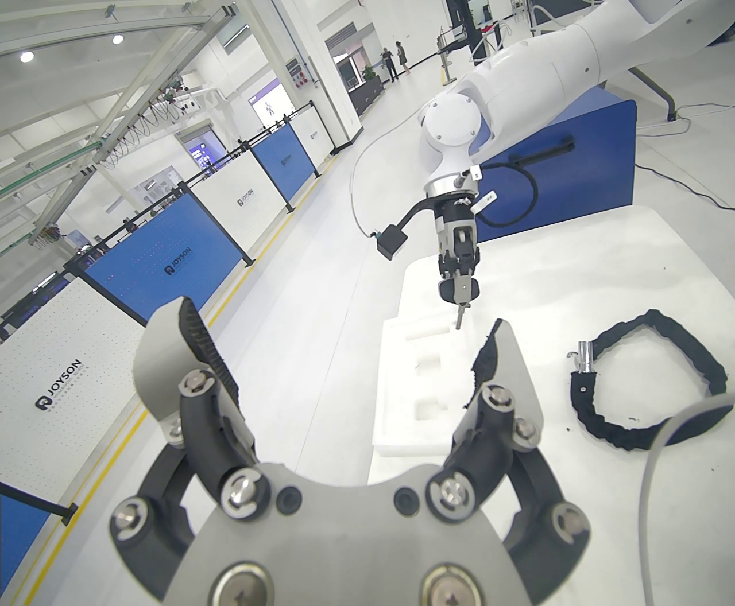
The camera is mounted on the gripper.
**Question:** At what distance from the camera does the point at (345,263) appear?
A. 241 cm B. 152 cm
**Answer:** A.

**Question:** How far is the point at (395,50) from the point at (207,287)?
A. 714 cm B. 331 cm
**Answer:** A.

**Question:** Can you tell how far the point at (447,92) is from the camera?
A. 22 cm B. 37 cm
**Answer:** B.

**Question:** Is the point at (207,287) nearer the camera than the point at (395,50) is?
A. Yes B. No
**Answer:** A.

